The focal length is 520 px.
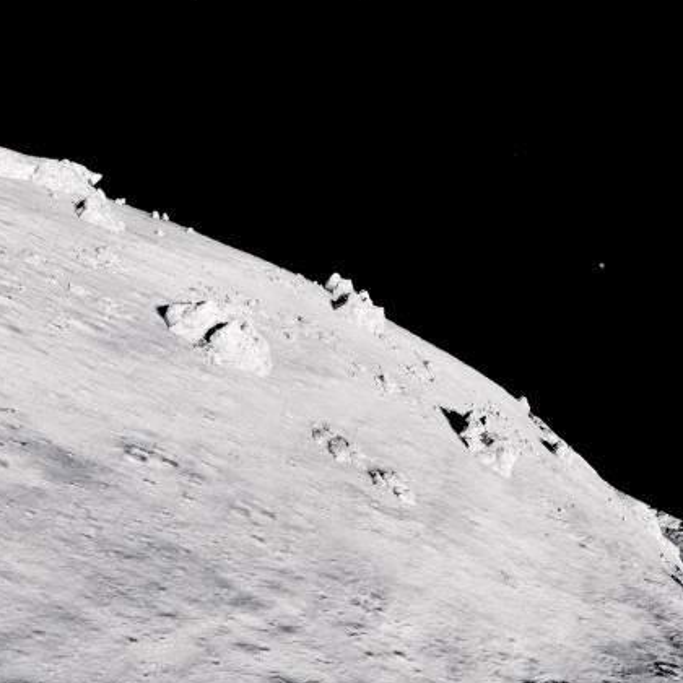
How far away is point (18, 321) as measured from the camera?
79.4 feet

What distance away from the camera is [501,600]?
2375 cm

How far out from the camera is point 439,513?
2936cm

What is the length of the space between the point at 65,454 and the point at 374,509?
13882 mm

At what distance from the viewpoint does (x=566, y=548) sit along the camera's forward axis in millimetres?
35519

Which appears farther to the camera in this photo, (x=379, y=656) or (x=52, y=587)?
(x=379, y=656)

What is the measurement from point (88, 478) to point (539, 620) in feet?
66.8

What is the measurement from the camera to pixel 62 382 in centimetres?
2126

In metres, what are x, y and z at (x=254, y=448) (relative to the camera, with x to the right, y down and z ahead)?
(-3.88, 4.91, 24.57)

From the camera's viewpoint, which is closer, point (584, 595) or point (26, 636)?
point (26, 636)

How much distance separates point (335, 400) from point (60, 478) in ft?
72.4

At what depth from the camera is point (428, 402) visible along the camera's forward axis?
162ft

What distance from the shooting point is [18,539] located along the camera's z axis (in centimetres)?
1315

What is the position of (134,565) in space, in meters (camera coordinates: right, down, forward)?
(-5.31, 5.82, 14.26)

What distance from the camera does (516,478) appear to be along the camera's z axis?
4476 centimetres

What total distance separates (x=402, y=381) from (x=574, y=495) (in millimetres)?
22522

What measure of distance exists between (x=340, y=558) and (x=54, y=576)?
10158 millimetres

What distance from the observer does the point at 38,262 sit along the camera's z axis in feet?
104

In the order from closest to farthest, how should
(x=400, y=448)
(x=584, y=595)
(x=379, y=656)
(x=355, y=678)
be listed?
(x=355, y=678) < (x=379, y=656) < (x=584, y=595) < (x=400, y=448)

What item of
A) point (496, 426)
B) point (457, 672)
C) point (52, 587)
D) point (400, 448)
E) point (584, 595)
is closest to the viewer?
point (52, 587)

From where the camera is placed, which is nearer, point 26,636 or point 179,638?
point 26,636

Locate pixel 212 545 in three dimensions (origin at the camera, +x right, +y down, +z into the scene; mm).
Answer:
(-3904, 6316, 16707)

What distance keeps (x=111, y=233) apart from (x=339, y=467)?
3052 cm
